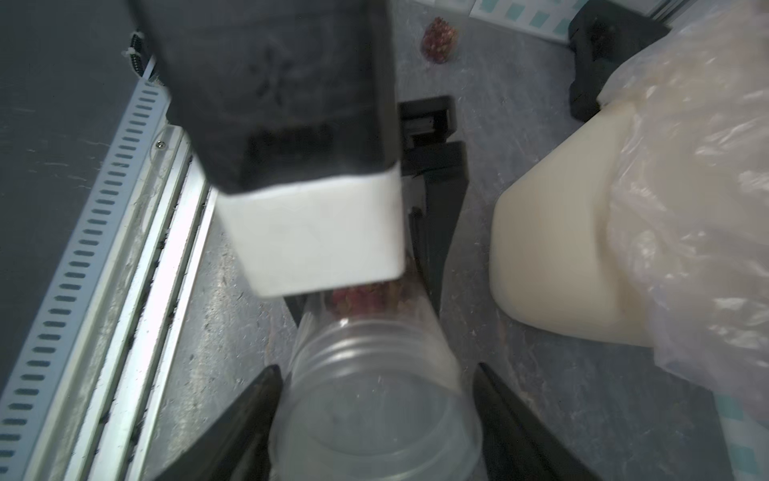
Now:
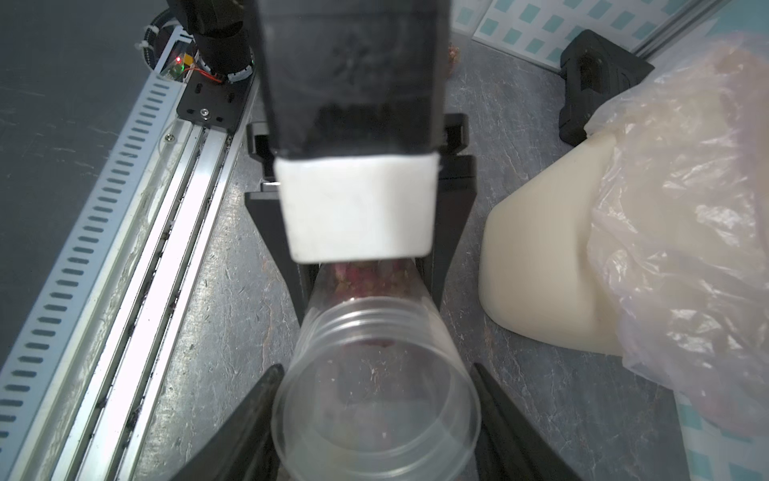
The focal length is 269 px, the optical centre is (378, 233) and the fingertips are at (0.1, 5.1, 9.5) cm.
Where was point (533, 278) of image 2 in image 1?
[547, 267]
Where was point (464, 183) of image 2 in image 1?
[454, 172]
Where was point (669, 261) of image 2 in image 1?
[707, 240]
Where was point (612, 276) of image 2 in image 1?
[637, 262]
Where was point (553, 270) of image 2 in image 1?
[569, 258]
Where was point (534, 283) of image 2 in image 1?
[549, 273]
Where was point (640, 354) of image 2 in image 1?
[676, 351]
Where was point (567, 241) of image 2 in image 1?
[584, 224]
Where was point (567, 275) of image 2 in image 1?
[586, 262]
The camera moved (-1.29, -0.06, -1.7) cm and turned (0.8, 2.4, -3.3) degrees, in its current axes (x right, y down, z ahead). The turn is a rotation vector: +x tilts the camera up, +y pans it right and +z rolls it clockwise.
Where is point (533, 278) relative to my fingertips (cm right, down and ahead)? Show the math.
Same point in image 1: (547, 267)
Lens distortion: small
With the camera's turn undone = (547, 267) rotated by (-0.8, -2.4, 3.3) degrees = (530, 279)
Disparity in x = 530 - 533 = -3 px, too small to triangulate
Depth by eye ≈ 27.8 cm
Right of the camera ≈ 16.0 cm
Down from the camera ≈ 4.4 cm
From the fingertips = (right, down, depth) - fingertips = (16.0, 4.4, 27.8) - (0.1, 5.1, 9.5) = (15.9, -0.7, 18.3) cm
Would the fingertips close on that exact spot? no
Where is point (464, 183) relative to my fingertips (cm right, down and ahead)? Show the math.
Same point in image 1: (454, 172)
Lens distortion: small
With the camera's turn undone = (454, 172) rotated by (-0.8, -2.4, 3.3) degrees = (445, 181)
Disparity in x = 445 - 464 = -19 px
Pixels from centre = 445 - 378 = 67 px
Depth = (focal length × move right - pixels from centre × move ahead) / disparity = (269 × (-1.29) - 67 × (-1.7)) / (-19) = (-347.01 - (-113.9)) / (-19) = -233.11 / (-19) = 12.3 cm
Right of the camera ≈ 4.0 cm
Down from the camera ≈ -2.1 cm
From the fingertips = (right, down, depth) - fingertips = (4.0, -2.1, 12.3) - (0.1, 5.1, 9.5) = (3.9, -7.2, 2.8) cm
Would the fingertips close on that exact spot? no
